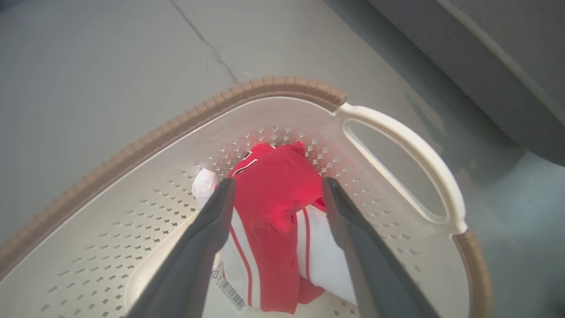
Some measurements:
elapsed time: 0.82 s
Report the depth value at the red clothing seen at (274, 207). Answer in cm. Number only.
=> 17.8
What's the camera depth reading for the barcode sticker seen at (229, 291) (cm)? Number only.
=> 25.1
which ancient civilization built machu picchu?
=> the inca
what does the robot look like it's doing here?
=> picking up or placing clothes in a basket
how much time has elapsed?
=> 0.82 seconds
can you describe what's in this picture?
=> a gripper's two dark fingers reach into a pale plastic basket with small holes, a white handle and a tan rim, which holds a bundle of red and white fabric on a grey floor.
